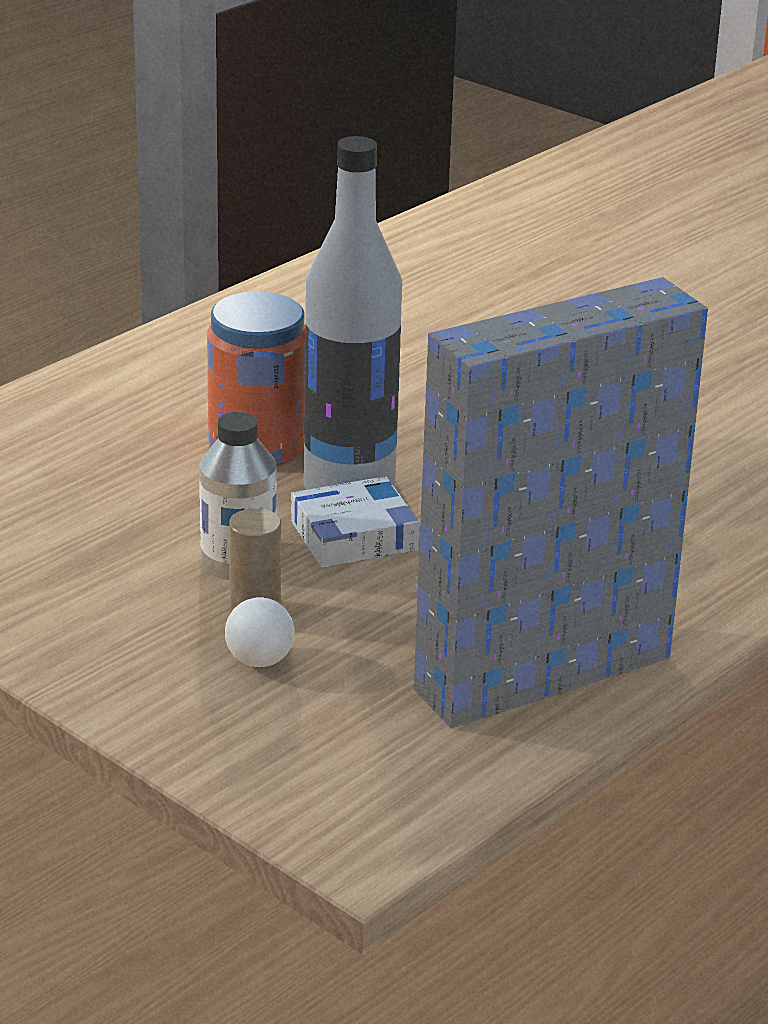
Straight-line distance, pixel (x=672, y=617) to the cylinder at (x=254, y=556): 31 cm.
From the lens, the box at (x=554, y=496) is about 166 cm away.
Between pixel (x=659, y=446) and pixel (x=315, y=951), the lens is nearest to pixel (x=659, y=446).
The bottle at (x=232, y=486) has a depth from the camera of 183 cm.
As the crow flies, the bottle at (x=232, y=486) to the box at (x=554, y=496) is 29 cm.
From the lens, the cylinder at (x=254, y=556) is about 179 cm away.
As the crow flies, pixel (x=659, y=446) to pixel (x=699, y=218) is 83 cm.
